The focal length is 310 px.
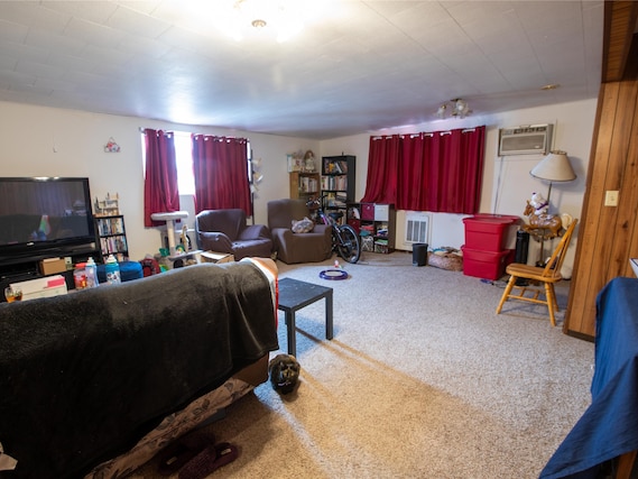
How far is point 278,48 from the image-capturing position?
2.03 m

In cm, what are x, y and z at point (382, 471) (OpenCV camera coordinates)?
(28, 102, 140)

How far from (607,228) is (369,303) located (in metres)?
1.95

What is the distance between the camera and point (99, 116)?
11.9 feet

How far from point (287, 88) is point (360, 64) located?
0.79 m

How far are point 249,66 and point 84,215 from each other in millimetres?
2628

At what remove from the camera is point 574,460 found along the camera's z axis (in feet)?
3.57

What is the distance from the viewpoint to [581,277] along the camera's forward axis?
98.3 inches

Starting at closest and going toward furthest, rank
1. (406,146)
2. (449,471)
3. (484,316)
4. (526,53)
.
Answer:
(449,471) < (526,53) < (484,316) < (406,146)

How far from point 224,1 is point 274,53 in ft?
2.03

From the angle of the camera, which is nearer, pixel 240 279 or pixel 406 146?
pixel 240 279

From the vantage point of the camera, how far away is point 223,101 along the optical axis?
10.6 feet

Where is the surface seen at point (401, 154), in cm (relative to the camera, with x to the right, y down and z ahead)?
(137, -143, 531)

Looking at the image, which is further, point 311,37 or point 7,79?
point 7,79

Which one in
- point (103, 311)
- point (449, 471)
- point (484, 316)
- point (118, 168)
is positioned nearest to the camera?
point (103, 311)

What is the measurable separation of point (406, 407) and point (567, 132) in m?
4.00

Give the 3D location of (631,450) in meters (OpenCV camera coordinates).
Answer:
(0.91, 0.61, 0.96)

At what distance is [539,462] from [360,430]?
2.61ft

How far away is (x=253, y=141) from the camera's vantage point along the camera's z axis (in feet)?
17.5

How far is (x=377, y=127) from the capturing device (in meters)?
5.14

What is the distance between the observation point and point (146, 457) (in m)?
1.34

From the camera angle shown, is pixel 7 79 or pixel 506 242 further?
pixel 506 242

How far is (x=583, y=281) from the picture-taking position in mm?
2491
